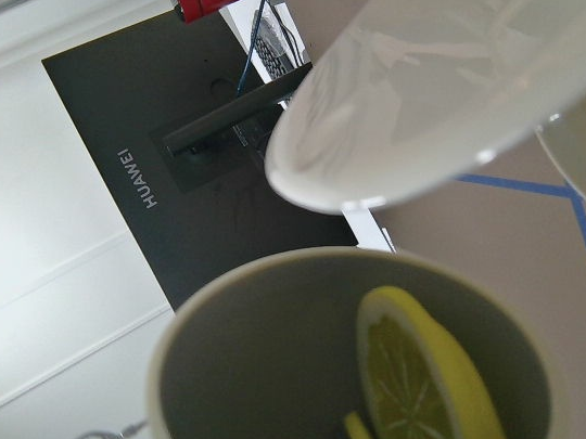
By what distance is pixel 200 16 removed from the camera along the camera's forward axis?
2.510 feet

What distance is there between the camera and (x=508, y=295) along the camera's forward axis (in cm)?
55.4

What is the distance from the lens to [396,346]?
0.146 metres

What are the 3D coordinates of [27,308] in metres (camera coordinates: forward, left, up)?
(2.466, 1.289, -0.432)

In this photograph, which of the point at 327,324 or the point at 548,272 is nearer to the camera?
the point at 327,324

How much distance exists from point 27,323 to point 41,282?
0.700ft

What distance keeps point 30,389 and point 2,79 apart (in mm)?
1496

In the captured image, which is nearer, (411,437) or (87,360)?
(411,437)

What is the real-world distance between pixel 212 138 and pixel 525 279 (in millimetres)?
493

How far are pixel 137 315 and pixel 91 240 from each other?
17.77 inches

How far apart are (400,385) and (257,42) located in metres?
1.141

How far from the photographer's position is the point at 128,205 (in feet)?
2.628

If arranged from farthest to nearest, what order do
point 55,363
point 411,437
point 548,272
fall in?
point 55,363 → point 548,272 → point 411,437

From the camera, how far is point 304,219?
84.0 centimetres

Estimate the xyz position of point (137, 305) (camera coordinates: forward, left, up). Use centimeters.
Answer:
(259.5, 79.7, -43.9)

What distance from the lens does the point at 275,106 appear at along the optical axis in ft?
2.868

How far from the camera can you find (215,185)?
2.709ft

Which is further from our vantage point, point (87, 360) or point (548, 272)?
point (87, 360)

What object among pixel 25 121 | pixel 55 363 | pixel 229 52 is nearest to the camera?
pixel 229 52

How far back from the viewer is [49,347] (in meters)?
2.514

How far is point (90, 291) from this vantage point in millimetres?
2531

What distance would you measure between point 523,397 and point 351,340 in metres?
0.056

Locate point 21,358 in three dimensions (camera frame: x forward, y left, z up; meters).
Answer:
(2.488, 1.329, -0.679)
